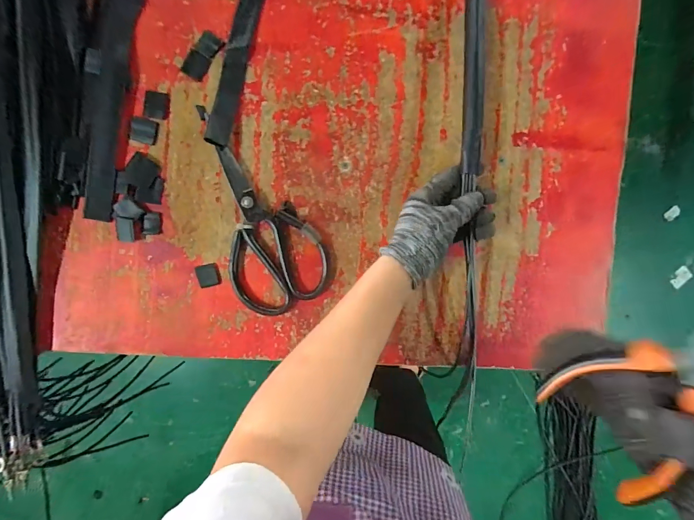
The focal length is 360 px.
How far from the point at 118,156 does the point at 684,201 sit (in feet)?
5.046

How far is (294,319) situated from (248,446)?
0.562 feet

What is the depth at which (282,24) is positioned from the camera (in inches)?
15.92

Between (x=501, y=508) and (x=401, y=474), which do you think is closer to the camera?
(x=401, y=474)

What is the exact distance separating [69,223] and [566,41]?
601 millimetres

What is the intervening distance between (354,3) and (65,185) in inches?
14.91

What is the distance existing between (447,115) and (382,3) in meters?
0.143

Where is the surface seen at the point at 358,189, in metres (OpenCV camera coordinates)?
(0.013, -0.081, 0.415)

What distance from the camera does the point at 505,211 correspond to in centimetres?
41.9

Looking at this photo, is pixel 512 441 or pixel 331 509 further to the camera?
pixel 512 441

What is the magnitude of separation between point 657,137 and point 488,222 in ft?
4.222

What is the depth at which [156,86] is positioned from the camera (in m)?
0.407

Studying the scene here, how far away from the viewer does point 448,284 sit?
0.421 m

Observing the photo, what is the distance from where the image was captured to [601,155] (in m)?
0.416

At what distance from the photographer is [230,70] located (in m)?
0.404

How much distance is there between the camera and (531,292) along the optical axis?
0.430 m

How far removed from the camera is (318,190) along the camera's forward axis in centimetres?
41.5

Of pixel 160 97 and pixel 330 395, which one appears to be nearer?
pixel 330 395

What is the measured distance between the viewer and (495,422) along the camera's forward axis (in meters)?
1.216

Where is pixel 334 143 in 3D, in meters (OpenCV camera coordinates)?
(-0.015, -0.133, 0.412)

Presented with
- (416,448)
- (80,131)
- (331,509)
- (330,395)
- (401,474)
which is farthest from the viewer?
(416,448)

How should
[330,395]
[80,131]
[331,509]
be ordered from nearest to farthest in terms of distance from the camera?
[330,395]
[80,131]
[331,509]

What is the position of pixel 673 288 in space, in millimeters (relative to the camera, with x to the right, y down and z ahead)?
(1091, 95, 1209)
